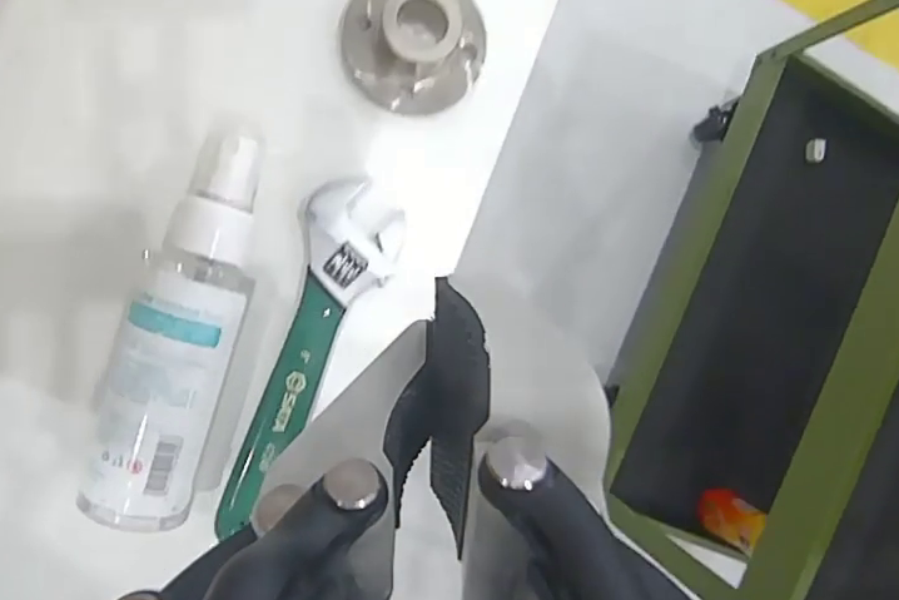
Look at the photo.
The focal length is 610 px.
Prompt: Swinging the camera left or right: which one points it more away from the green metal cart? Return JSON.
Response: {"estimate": "left"}

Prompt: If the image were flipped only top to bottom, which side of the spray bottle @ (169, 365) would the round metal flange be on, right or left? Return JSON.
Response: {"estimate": "right"}

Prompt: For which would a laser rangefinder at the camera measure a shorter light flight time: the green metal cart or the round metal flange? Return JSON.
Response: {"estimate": "the round metal flange"}

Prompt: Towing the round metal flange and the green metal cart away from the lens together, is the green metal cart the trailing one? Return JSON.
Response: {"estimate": "no"}

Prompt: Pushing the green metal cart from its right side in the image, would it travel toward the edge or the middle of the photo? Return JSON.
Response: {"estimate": "the middle"}

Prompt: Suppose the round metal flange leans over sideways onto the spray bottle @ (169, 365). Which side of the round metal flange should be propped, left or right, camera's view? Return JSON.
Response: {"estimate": "left"}

